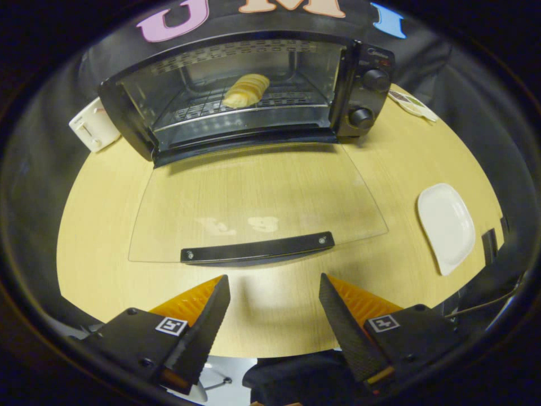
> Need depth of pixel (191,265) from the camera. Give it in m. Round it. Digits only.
0.17
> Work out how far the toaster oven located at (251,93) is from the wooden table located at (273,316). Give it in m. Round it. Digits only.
0.28
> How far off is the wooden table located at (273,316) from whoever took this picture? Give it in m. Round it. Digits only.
0.14
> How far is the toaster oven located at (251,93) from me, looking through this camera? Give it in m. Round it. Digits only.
0.19
